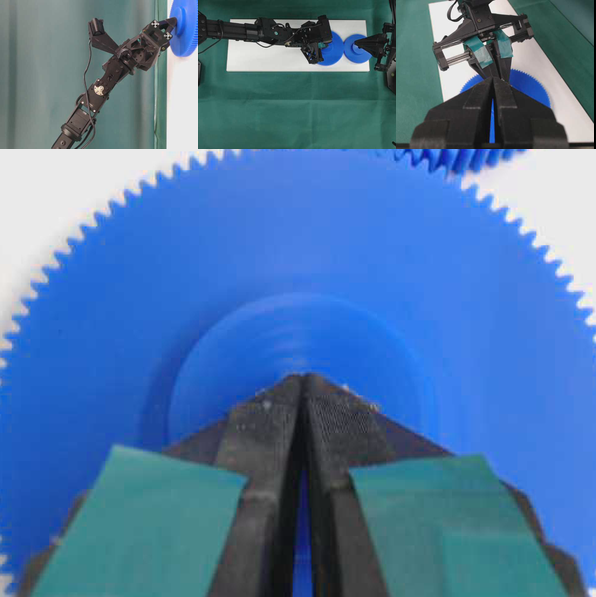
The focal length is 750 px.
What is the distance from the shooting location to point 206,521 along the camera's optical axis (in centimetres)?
7.7

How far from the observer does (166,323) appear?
150 mm

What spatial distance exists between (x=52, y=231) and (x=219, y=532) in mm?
78

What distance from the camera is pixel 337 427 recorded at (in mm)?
113

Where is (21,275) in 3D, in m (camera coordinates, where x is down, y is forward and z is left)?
(-0.017, 0.130, 0.049)

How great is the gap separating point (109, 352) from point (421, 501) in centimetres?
8.6

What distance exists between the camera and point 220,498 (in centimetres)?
8.1

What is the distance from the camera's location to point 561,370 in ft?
0.483

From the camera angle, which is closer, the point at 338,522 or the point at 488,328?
the point at 338,522

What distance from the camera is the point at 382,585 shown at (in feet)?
0.227

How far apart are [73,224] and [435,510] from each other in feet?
0.280

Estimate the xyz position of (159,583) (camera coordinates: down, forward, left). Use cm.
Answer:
(1.9, 6.7, 1.2)

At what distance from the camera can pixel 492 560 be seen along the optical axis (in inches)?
2.79

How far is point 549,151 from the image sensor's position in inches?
5.33

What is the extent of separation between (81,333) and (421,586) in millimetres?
101

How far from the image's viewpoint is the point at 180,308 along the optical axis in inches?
5.91

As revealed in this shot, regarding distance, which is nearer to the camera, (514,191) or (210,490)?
(210,490)

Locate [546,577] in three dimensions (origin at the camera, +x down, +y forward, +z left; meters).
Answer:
(0.018, 0.068, -0.023)

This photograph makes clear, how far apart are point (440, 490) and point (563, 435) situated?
0.071 meters

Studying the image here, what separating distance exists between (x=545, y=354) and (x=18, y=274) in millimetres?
101

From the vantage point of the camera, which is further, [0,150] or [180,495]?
[0,150]
